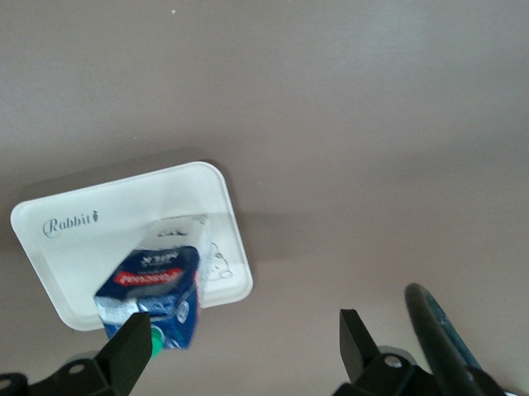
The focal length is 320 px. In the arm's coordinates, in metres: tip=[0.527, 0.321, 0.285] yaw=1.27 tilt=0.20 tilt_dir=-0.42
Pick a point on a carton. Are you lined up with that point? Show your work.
Carton: pixel (153, 294)
Going straight down, the gripper lands at: (261, 178)
Gap right in the picture ≈ -0.090 m
Gap up in the picture ≈ -0.056 m
Picture right, in the arm's axes = (cos(yaw), sin(yaw)) = (cos(1.27), sin(1.27)) = (0.296, 0.955)
Picture up, in the arm's axes = (-sin(yaw), cos(yaw)) = (-0.955, 0.296)
Move = gap right * picture right + gap up * picture up = -0.090 * (0.296, 0.955) + (-0.056) * (-0.955, 0.296) = (0.027, -0.103) m
Goal = tip + move = (0.527, 0.321) + (0.027, -0.103) = (0.554, 0.218) m
Distance to move = sqrt(0.027^2 + (-0.103)^2) = 0.106 m
Lined up (within 0.02 m)? 0.106 >= 0.02, so no
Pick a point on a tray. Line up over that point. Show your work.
Tray: pixel (74, 227)
Going straight down, the gripper lands at: (261, 178)
Gap right in the picture ≈ -0.263 m
Gap up in the picture ≈ -0.065 m
Picture right, in the arm's axes = (cos(yaw), sin(yaw)) = (cos(1.27), sin(1.27)) = (0.296, 0.955)
Picture up, in the arm's axes = (-sin(yaw), cos(yaw)) = (-0.955, 0.296)
Move = gap right * picture right + gap up * picture up = -0.263 * (0.296, 0.955) + (-0.065) * (-0.955, 0.296) = (-0.016, -0.270) m
Goal = tip + move = (0.527, 0.321) + (-0.016, -0.270) = (0.511, 0.051) m
Distance to move = sqrt((-0.016)^2 + (-0.270)^2) = 0.270 m
Already lined up (within 0.02 m)? 0.270 >= 0.02, so no
